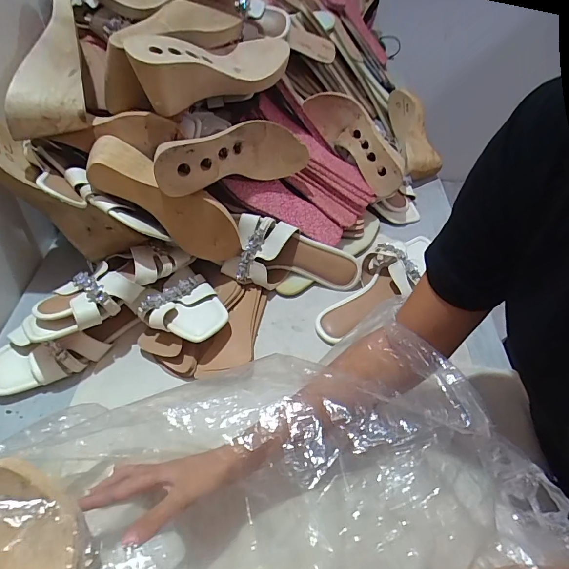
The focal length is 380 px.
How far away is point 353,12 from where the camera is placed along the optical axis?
88.4 cm

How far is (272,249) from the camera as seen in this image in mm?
544

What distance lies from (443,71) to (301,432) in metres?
1.349

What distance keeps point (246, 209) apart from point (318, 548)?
1.389 ft

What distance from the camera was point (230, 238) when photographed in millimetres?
528

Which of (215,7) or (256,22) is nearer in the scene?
(215,7)

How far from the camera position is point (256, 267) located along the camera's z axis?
0.550 metres

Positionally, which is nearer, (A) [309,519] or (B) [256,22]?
(A) [309,519]

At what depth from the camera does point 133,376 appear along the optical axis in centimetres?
48.4

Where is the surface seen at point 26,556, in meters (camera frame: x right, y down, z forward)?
(-0.192, 0.202, 0.286)

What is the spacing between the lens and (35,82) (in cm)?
43.2

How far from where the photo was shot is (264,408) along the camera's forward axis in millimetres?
294

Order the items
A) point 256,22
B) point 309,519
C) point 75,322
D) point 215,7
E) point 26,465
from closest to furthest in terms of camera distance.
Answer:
point 26,465
point 309,519
point 75,322
point 215,7
point 256,22

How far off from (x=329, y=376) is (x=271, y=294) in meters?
0.243

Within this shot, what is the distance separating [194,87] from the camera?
0.481 metres

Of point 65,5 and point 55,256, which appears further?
point 55,256

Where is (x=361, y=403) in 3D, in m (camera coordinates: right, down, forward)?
(0.059, 0.092, 0.296)

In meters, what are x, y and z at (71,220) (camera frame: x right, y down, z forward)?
(-0.275, -0.082, 0.497)

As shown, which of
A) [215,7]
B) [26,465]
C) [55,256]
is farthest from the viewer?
[55,256]

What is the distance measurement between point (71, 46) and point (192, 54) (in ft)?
0.465

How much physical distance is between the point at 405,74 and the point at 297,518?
1.186 meters

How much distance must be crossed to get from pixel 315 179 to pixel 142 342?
355mm

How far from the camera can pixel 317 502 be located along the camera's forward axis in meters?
0.392
